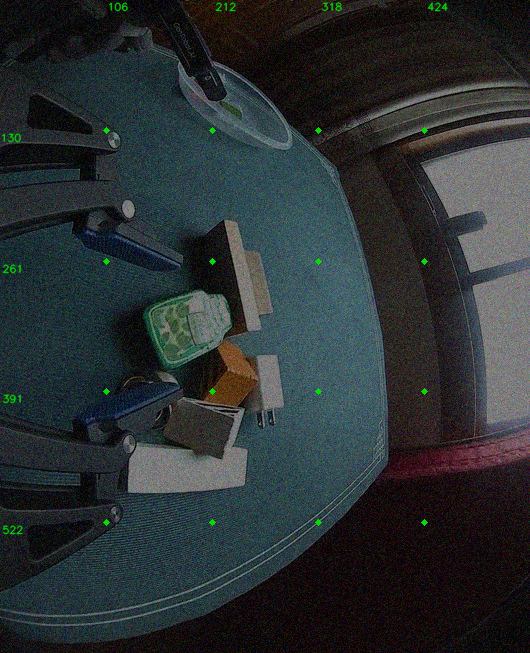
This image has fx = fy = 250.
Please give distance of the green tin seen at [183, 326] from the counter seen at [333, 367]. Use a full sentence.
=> The Euclidean distance from the green tin seen at [183, 326] to the counter seen at [333, 367] measures 22.9 cm.
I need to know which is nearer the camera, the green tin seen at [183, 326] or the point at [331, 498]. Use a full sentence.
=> Between the point at [331, 498] and the green tin seen at [183, 326], the nearer to the camera turns out to be the green tin seen at [183, 326].
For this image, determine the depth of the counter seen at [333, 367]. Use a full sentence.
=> The counter seen at [333, 367] is at a depth of 31.2 cm.
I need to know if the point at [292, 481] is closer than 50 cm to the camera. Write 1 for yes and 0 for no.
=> 1
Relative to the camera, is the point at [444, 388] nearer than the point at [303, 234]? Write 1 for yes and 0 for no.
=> 0
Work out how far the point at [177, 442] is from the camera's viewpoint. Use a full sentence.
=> The range from the camera to the point at [177, 442] is 15.1 cm.
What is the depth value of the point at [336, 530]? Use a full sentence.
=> The depth of the point at [336, 530] is 40.4 cm.
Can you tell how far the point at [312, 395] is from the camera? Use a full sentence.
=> The point at [312, 395] has a depth from the camera of 26.7 cm.
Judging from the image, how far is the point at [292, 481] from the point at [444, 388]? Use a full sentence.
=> Between the point at [292, 481] and the point at [444, 388], the distance is 59.5 cm.
